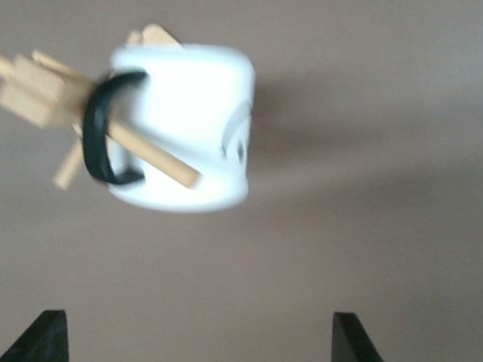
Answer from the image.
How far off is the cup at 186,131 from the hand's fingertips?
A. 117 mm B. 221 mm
A.
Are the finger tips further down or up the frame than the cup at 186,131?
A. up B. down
B.
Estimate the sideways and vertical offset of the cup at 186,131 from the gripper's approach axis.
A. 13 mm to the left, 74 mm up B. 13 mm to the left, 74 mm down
A.
